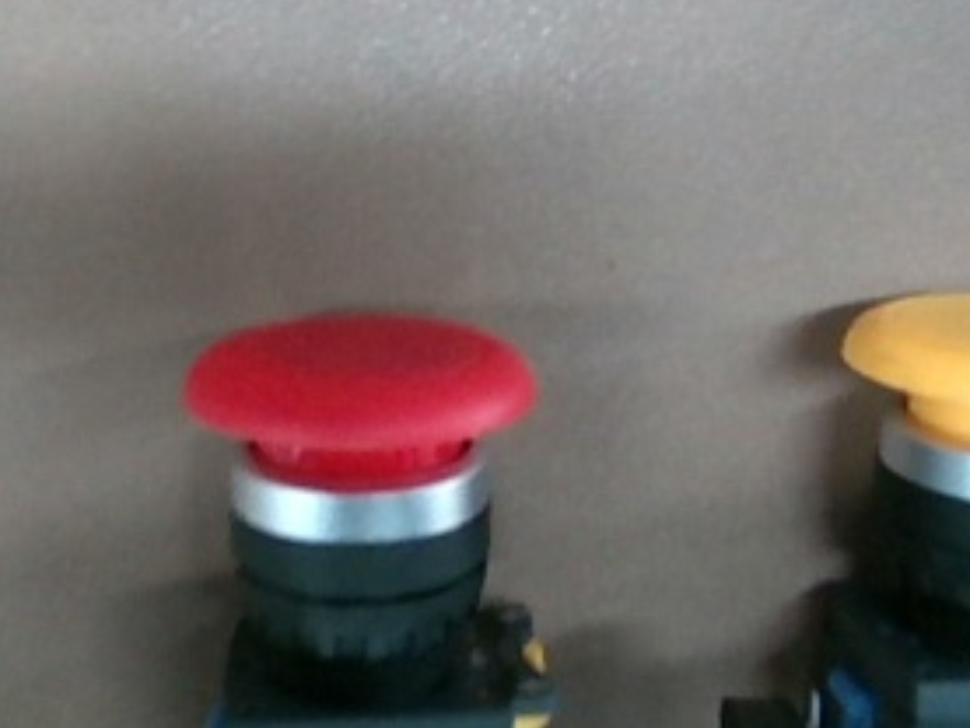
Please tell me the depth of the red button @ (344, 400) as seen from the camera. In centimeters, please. 14.1cm
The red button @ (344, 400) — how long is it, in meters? 0.037m
